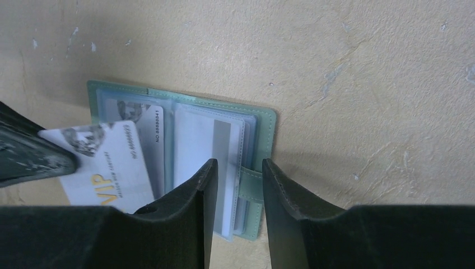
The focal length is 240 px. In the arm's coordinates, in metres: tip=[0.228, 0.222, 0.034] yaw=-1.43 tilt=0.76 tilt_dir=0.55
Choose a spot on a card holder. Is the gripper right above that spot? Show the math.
Card holder: pixel (226, 119)
Spot straight below the gripper: (244, 159)
Gap right in the picture ≈ -0.011 m
Gap up in the picture ≈ 0.026 m
Picture right, in the arm's axes = (cos(yaw), sin(yaw)) = (cos(-1.43), sin(-1.43)) = (0.140, -0.990)
Picture up, in the arm's axes = (-sin(yaw), cos(yaw)) = (0.990, 0.140)
Move = gap right × picture right + gap up × picture up = -0.011 × (0.140, -0.990) + 0.026 × (0.990, 0.140) = (0.024, 0.015) m
Goal = tip + move = (0.228, 0.222) + (0.024, 0.015) = (0.252, 0.237) m
Distance to move = √(0.024² + 0.015²) = 0.028 m
Lined up (within 0.02 m)? 0.028 ≥ 0.02, so no
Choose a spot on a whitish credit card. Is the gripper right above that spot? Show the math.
Whitish credit card: pixel (109, 182)
Spot straight below the gripper: (244, 159)
Gap right in the picture ≈ -0.089 m
Gap up in the picture ≈ -0.019 m
Picture right, in the arm's axes = (cos(yaw), sin(yaw)) = (cos(-1.43), sin(-1.43)) = (0.140, -0.990)
Picture up, in the arm's axes = (-sin(yaw), cos(yaw)) = (0.990, 0.140)
Move = gap right × picture right + gap up × picture up = -0.089 × (0.140, -0.990) + (-0.019) × (0.990, 0.140) = (-0.031, 0.085) m
Goal = tip + move = (0.228, 0.222) + (-0.031, 0.085) = (0.197, 0.307) m
Distance to move = √((-0.031)² + 0.085²) = 0.090 m
Lined up (within 0.02 m)? 0.090 ≥ 0.02, so no
